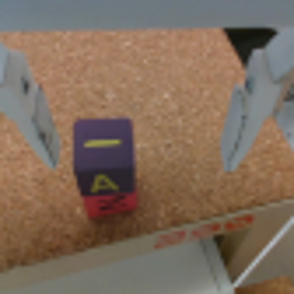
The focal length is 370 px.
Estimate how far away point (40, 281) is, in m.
0.269
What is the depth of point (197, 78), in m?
0.333
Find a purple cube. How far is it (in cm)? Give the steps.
Location: (106, 162)
Edge pixels: (75, 168), (134, 168)
Size in pixels = 134 - 75 = 59 px
Actual size: about 3.2 cm
Distance from the camera = focal length * actual size / size in pixels = 370 * 3.2 / 59 = 20.1 cm
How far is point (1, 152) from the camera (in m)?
0.285
